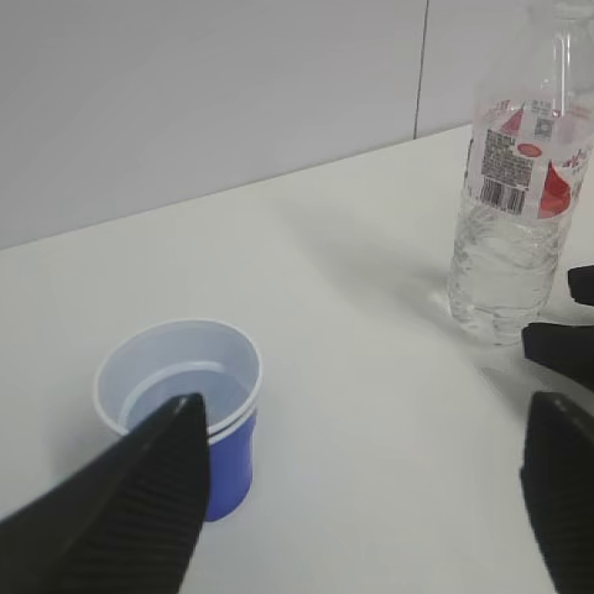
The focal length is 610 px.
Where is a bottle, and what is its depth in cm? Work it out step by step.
Pixel: (540, 108)
Opposite edges: (469, 150), (582, 184)
Span in the image = sqrt((582 - 469)**2 + (184 - 150)**2) = 118 px
Real span ~ 6.5 cm
Distance = focal length * real span / span in the image = 610 * 6.5 / 118 = 33.6 cm
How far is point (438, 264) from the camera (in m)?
0.473
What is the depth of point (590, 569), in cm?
8.9
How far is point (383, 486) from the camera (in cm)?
32.7
